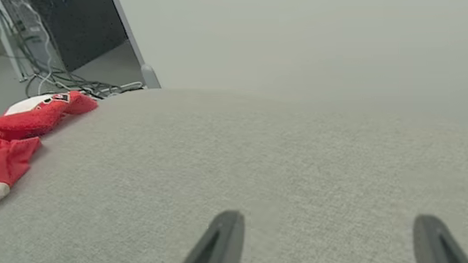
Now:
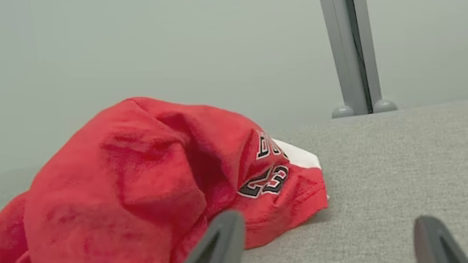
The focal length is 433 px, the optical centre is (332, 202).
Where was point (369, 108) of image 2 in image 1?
out of view
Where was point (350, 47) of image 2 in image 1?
out of view
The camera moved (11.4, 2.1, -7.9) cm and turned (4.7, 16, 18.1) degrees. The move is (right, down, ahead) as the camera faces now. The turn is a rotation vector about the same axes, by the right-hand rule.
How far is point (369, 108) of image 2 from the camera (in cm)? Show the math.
Match in image 1: out of view, so can't triangulate
Depth ≈ 74.3 cm
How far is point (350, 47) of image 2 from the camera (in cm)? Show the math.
Match in image 1: out of view, so can't triangulate
Depth ≈ 66.8 cm
